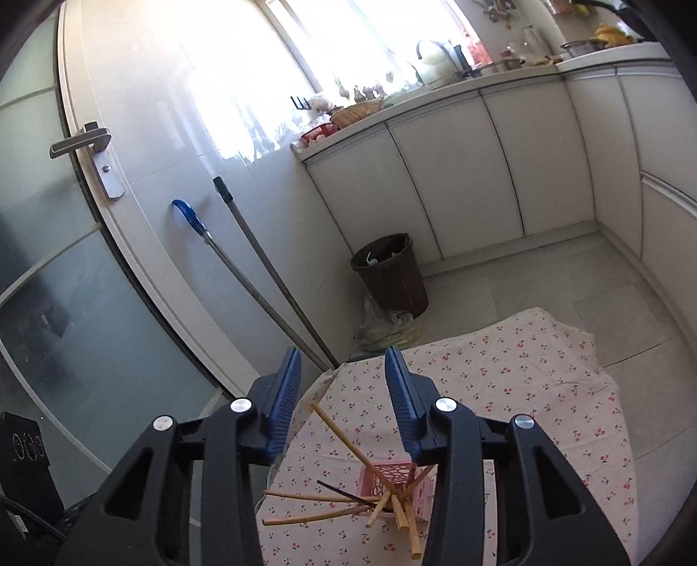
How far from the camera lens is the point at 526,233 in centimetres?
96.2

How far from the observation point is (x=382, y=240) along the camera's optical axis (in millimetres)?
1141

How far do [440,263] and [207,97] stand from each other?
1183 millimetres

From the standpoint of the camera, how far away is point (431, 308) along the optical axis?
3.521 ft

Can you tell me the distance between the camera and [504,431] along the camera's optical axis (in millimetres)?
67

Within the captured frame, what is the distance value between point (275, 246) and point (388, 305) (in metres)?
0.49

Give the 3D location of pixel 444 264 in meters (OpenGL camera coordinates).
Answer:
(0.467, 0.109, -1.184)

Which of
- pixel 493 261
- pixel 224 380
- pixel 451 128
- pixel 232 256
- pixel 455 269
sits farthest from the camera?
pixel 455 269

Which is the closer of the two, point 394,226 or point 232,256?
point 232,256

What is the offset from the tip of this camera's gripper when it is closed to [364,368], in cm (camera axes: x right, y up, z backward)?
(4.6, -14.6, -46.8)

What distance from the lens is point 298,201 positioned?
1007mm

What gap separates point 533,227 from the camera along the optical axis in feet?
3.06

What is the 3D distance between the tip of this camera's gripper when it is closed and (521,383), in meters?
0.39

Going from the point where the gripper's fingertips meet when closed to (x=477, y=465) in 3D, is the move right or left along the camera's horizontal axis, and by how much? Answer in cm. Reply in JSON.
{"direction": "right", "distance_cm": 3.3}

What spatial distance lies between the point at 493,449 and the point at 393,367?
0.05 metres

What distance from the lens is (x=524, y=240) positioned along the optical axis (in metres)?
0.99

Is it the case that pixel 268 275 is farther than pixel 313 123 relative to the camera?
No

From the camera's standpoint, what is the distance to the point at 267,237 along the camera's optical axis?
0.81 meters

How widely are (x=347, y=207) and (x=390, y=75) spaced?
93.4 cm

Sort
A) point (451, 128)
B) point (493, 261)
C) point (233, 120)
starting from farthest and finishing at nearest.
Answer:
point (493, 261)
point (451, 128)
point (233, 120)

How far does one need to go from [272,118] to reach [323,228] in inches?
21.75

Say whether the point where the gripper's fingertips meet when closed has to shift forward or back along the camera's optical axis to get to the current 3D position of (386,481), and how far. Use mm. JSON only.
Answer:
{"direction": "forward", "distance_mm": 138}

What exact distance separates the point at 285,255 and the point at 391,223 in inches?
20.37

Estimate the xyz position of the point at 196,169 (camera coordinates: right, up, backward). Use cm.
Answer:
(-40.3, 32.6, -60.5)

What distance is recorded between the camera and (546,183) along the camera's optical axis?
0.80 m

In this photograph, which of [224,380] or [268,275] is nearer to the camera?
[224,380]

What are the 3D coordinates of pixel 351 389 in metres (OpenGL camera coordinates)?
(0.017, -0.220, -0.558)
